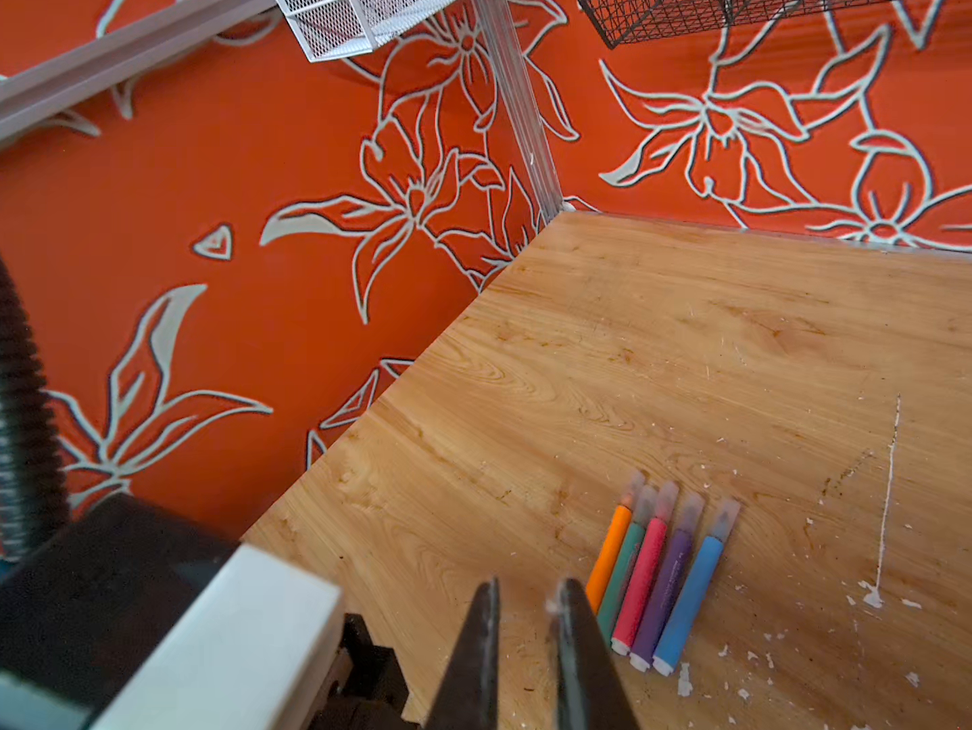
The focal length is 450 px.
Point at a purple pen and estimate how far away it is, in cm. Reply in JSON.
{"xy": [690, 511], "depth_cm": 38.5}
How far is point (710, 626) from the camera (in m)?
0.333
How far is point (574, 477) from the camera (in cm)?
45.3
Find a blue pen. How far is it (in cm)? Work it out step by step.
Pixel: (686, 609)
Opposite edges: (660, 672), (729, 500)
Size in pixels = sqrt((729 - 660)^2 + (672 - 500)^2) = 185 px
Physical size ≈ 13.4 cm
Depth = focal length * physical size / size in pixels = 450 * 13.4 / 185 = 32.6 cm
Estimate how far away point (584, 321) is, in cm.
60.6
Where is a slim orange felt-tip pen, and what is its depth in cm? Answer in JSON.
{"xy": [600, 576], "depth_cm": 36.9}
